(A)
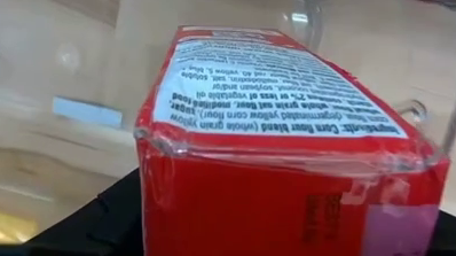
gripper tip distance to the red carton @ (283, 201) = 5.8 centimetres
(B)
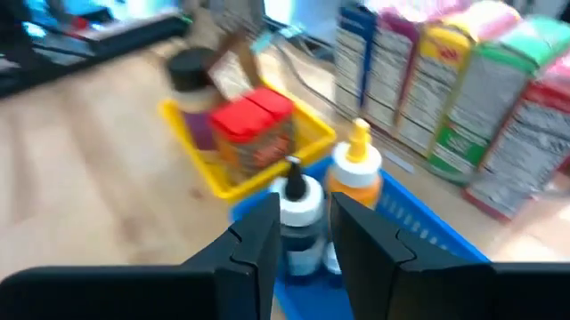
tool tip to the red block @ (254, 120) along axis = 12.5 centimetres
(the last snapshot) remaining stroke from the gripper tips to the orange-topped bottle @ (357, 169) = 5.8 centimetres
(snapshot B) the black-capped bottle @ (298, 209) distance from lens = 15.0 centimetres
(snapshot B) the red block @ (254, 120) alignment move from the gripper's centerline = left: 3.3 centimetres / up: 0.5 centimetres
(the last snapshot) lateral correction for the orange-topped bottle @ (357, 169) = right
